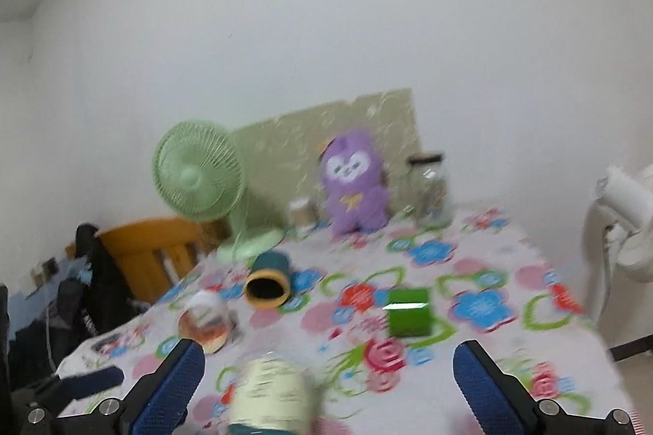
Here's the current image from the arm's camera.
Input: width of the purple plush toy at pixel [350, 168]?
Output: 4.9 in.
